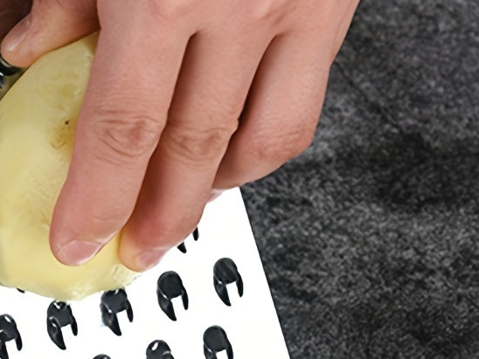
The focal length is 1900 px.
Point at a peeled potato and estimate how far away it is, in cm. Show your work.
Position in the image: (37, 180)
Opposite edges: (37, 293), (43, 56)
Apparent size = sqrt((43 - 37)^2 + (293 - 56)^2) = 237 px
Real size ≈ 6.7 cm
Depth = focal length * real size / apparent size = 1900 * 6.7 / 237 = 53.7 cm
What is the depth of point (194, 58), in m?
0.490
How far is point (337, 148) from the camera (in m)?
0.770
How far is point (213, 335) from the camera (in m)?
0.606
